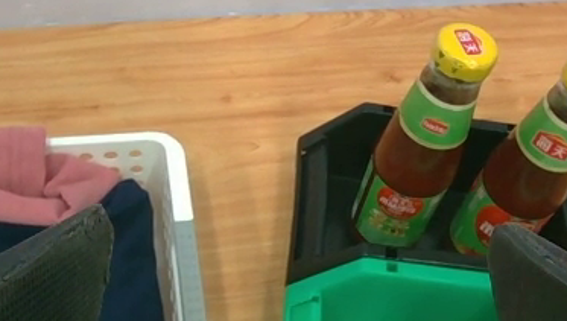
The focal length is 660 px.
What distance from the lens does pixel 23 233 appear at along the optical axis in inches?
14.73

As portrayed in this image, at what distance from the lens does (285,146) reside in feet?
1.71

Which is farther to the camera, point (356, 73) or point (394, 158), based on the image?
point (356, 73)

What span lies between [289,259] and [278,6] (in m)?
0.27

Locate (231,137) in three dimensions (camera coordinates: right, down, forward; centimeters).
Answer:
(-4.0, -1.8, 52.1)

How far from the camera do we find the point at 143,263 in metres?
0.39

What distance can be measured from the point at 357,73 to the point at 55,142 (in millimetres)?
278

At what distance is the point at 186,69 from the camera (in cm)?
55.6

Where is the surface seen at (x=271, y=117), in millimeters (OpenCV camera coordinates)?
(-9, -35, 537)

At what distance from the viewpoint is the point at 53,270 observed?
11.4cm

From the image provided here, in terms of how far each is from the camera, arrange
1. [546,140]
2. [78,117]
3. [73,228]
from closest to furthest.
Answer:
[73,228]
[546,140]
[78,117]

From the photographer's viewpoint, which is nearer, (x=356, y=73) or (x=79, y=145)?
(x=79, y=145)

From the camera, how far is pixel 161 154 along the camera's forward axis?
0.41 metres

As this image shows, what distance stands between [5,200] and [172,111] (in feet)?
0.60

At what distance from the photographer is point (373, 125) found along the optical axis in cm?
45.9

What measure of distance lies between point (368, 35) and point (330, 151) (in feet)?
0.57

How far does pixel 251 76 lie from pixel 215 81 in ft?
0.10

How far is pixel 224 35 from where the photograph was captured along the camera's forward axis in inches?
23.02

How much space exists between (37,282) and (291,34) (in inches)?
20.09

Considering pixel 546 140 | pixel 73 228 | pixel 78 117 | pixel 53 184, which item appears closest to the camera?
pixel 73 228

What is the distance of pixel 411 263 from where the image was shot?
381 mm

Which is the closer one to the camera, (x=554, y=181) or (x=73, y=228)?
(x=73, y=228)

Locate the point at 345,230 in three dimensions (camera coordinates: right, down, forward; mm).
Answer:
(46, 51, 478)
